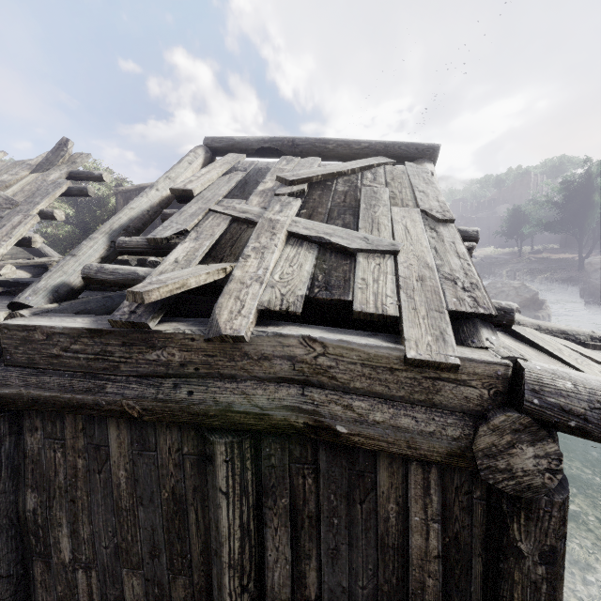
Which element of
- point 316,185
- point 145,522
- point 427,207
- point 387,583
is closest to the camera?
point 387,583

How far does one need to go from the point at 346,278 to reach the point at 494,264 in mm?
53088

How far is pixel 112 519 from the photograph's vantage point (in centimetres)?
281

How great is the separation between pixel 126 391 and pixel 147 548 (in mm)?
1578

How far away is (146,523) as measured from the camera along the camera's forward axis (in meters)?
2.77

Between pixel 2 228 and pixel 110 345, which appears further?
pixel 2 228

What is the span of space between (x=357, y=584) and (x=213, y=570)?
125 cm

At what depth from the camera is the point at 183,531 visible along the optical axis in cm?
273

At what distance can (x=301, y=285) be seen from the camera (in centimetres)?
275

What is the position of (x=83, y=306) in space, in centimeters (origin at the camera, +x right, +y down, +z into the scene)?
(-257, 7, 355)

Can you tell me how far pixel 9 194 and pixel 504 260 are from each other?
2214 inches

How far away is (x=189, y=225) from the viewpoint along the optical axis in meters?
3.66

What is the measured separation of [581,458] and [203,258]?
14.6 m

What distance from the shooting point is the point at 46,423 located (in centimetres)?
284

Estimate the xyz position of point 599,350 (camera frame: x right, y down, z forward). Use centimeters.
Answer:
(387, 65, 388)

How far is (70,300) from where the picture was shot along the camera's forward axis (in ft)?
11.7

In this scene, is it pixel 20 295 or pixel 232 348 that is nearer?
pixel 232 348

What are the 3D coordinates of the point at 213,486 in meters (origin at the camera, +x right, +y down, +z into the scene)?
(-0.72, 1.55, 2.50)

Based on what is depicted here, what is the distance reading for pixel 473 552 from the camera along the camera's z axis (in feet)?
7.67

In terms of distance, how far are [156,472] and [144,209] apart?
3896 millimetres

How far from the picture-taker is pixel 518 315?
5.66 m

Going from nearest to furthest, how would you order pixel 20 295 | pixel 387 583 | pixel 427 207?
pixel 387 583
pixel 20 295
pixel 427 207

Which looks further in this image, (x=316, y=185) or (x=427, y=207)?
(x=316, y=185)
